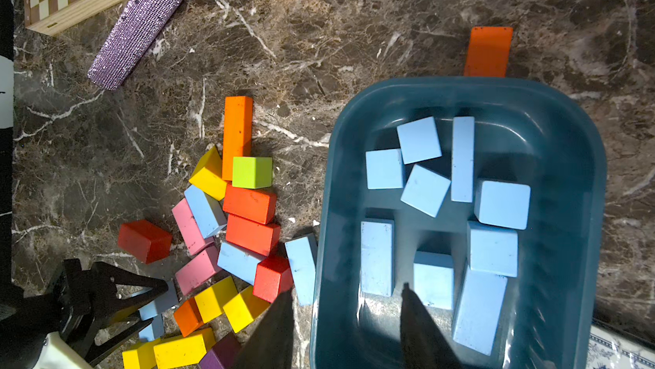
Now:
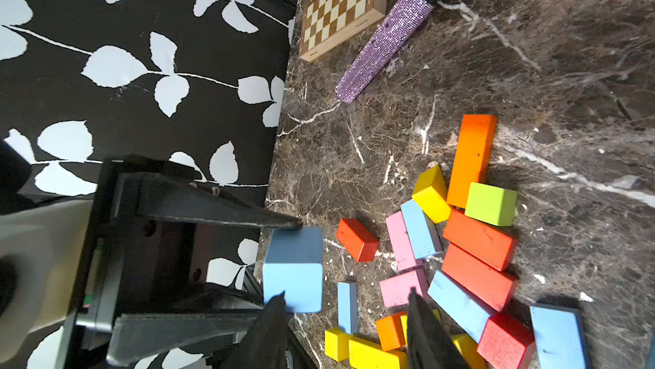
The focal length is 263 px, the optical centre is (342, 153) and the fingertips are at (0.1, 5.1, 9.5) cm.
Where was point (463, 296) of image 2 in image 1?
[243, 255]
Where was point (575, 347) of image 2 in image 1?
[310, 259]
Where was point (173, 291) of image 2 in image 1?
out of view
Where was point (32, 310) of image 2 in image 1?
out of view
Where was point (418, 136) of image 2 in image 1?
[194, 121]
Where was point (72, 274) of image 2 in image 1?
out of view
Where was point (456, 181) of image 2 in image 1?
[226, 158]
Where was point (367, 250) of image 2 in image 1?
[157, 248]
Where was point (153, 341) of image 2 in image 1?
out of view
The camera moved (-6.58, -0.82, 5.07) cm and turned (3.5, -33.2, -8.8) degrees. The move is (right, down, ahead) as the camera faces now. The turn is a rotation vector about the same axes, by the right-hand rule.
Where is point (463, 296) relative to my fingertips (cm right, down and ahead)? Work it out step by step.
Same point in image 1: (243, 255)
Lens distortion: small
Corrected for the turn = (243, 255) rotated by (-3.5, 33.2, 8.8) degrees = (384, 263)
Parallax in x = 384 - 463 = -79 px
Pixels from centre = 384 - 342 = 42 px
Depth = (focal length * move right - pixels from centre * move ahead) / parallax = (263 * (-6.58) - 42 * 5.07) / (-79) = (-1730.54 - 212.94) / (-79) = -1943.48 / (-79) = 24.6 cm
Right of the camera ≈ 11.4 cm
Down from the camera ≈ 12.5 cm
From the fingertips = (right, down, depth) - fingertips = (11.4, 12.5, 24.6) - (0.1, 5.1, 9.5) = (11.3, 7.4, 15.1) cm
Between the fingers? no
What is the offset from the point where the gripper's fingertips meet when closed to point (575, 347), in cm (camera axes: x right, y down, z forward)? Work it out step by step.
Same point in image 1: (310, 259)
Lens distortion: small
Corrected for the turn = (310, 259) rotated by (-3.5, 33.2, 8.8) degrees = (452, 295)
Parallax in x = 452 - 575 = -123 px
Pixels from centre = 452 - 342 = 110 px
Depth = (focal length * move right - pixels from centre * move ahead) / parallax = (263 * (-6.58) - 110 * 5.07) / (-123) = (-1730.54 - 557.7) / (-123) = -2288.24 / (-123) = 18.6 cm
Right of the camera ≈ 16.6 cm
Down from the camera ≈ 12.8 cm
From the fingertips = (right, down, depth) - fingertips = (16.6, 12.8, 18.6) - (0.1, 5.1, 9.5) = (16.5, 7.7, 9.1) cm
Between the fingers? no
